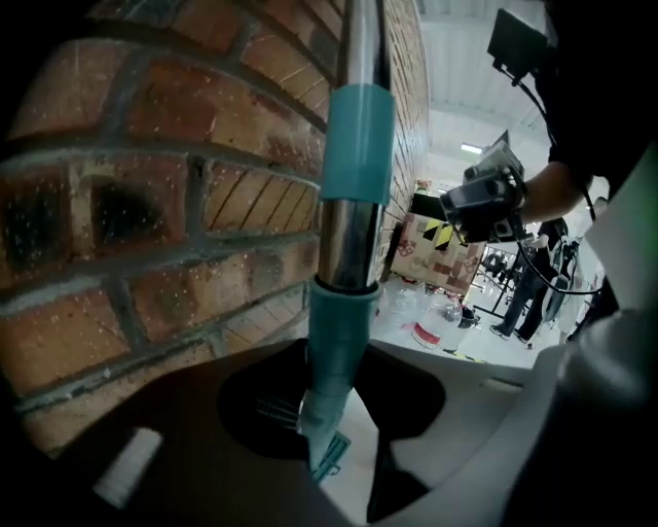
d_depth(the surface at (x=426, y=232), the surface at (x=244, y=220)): 21.4 in
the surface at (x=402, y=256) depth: 28.6 in
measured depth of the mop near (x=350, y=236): 2.1 in
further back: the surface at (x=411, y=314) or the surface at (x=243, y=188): The surface at (x=411, y=314)
